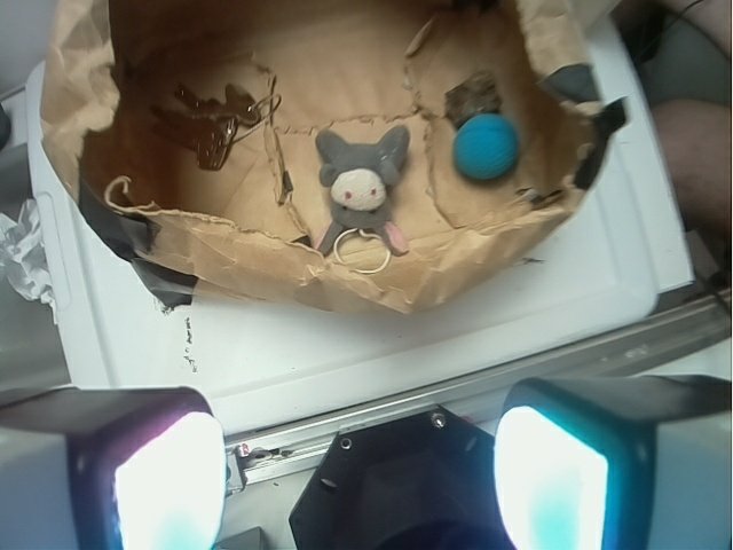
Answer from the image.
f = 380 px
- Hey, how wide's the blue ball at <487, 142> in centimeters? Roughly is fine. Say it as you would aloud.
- four centimetres
